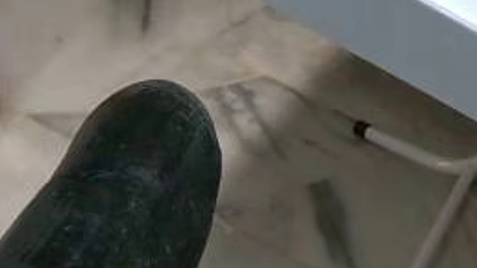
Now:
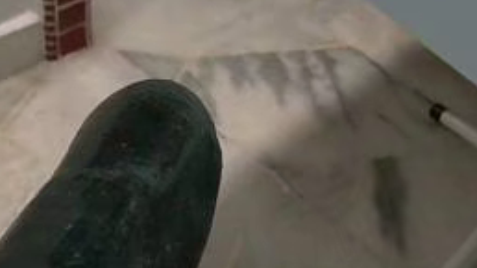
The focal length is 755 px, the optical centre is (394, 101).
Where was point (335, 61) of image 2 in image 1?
[252, 93]
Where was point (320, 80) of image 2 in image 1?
[241, 114]
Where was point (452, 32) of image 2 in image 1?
out of view
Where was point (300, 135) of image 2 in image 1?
[233, 174]
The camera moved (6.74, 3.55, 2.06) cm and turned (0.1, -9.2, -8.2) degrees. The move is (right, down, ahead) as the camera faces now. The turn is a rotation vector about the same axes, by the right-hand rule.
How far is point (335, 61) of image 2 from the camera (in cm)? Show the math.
Match in image 1: (252, 93)
Lens distortion: small
With the camera's turn undone = (252, 93) rotated by (-0.1, 9.2, 8.2) degrees = (377, 83)
Parallax in x = 377 - 335 = 42 px
Pixels from centre = 377 - 394 = -17 px
Depth = (focal length × move right - pixels from centre × move ahead) / parallax = (755 × 6.74 - (-17) × 2.06) / 42 = (5088.7 - (-35.02)) / 42 = 5123.72 / 42 = 122.0 cm
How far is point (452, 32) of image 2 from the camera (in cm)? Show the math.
Match in image 1: out of view, so can't triangulate
Depth by eye ≈ 26.8 cm
